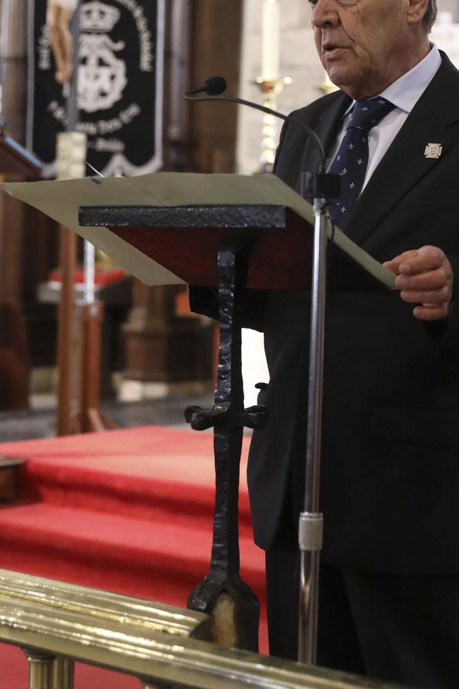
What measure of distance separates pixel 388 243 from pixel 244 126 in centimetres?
513

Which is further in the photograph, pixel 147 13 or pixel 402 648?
pixel 147 13

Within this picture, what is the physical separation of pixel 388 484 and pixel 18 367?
22.3ft

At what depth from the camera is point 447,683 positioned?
1911 mm

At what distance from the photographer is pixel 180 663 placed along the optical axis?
127cm

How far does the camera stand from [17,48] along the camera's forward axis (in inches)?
376

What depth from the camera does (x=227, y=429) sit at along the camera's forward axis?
171 cm

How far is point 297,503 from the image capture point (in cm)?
189

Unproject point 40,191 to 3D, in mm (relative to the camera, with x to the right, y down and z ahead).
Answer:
(-220, -177, 1683)

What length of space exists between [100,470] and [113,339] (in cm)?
491

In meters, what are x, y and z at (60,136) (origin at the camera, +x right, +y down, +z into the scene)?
(-0.70, -0.86, 5.94)

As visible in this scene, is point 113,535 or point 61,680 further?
point 113,535

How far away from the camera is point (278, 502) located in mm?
1909

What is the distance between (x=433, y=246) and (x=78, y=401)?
459 centimetres

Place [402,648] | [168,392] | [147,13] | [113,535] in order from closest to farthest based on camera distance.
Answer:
[402,648]
[113,535]
[147,13]
[168,392]

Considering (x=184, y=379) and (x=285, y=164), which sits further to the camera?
(x=184, y=379)

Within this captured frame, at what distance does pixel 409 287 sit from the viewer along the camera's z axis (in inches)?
63.5

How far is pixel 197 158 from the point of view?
9.18m

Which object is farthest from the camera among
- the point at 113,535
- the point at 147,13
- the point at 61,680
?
the point at 147,13

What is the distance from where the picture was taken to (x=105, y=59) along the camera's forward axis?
7258mm

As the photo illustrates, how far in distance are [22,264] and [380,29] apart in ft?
25.5

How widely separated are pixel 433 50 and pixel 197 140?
7323mm

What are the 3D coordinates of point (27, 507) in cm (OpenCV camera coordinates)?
(-65, 52, 467)
